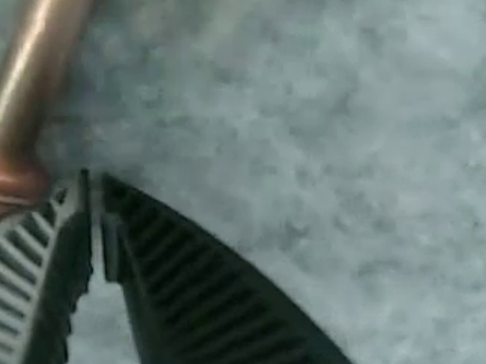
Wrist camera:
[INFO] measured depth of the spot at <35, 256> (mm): 102
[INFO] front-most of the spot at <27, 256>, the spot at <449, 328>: spot at <27, 256>
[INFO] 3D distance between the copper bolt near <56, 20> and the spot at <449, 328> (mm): 108
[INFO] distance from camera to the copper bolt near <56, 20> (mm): 107
